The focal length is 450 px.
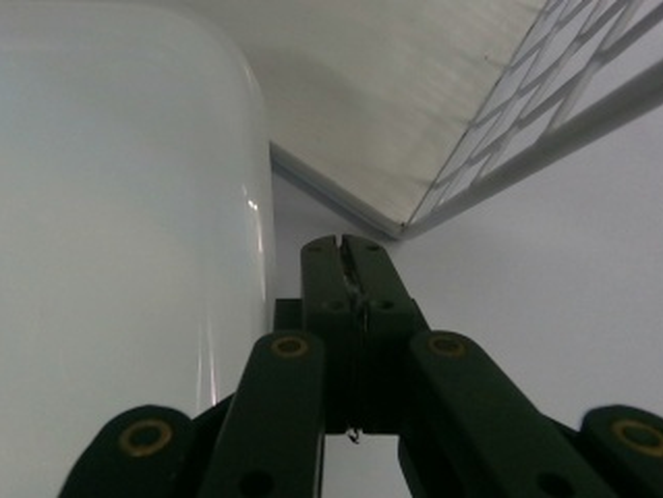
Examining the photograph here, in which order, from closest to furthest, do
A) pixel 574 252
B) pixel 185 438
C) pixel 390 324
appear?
1. pixel 185 438
2. pixel 390 324
3. pixel 574 252

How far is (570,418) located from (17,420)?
7.10 inches

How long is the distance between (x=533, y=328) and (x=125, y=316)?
0.139m

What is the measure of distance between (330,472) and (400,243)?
0.079 metres

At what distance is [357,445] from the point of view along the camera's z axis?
5.81 inches

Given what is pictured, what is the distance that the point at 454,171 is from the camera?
14.2cm

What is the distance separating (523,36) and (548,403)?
4.95 inches

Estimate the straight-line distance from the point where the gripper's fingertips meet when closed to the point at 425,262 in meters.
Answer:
0.055

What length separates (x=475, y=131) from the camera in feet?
0.482

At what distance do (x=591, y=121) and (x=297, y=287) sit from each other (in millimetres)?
100

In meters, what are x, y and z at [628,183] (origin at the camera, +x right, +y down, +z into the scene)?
(0.108, -0.024, 0.171)

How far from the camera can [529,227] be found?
0.539ft

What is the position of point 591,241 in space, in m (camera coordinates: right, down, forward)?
(0.093, -0.003, 0.166)

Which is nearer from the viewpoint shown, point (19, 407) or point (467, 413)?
point (467, 413)

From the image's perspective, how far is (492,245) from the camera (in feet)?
0.531

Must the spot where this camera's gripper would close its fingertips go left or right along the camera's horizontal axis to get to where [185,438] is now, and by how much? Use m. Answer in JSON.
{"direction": "left", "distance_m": 0.020}

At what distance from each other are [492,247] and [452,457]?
0.373ft

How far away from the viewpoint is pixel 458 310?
0.158m

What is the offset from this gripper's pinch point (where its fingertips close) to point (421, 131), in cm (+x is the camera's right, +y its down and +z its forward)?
(2.8, -4.7, 3.6)

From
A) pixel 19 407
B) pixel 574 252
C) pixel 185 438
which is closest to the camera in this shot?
pixel 185 438

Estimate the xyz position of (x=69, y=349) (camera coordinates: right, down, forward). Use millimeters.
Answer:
(-84, 32, 138)

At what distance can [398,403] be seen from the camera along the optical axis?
8.0 centimetres

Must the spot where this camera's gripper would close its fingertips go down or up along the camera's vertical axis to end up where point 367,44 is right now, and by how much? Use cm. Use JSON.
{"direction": "up", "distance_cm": 7.7}

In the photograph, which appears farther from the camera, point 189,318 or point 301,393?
point 189,318

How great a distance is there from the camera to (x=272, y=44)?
149 millimetres

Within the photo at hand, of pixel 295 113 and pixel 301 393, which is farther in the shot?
pixel 295 113

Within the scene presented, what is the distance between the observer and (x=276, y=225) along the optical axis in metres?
0.155
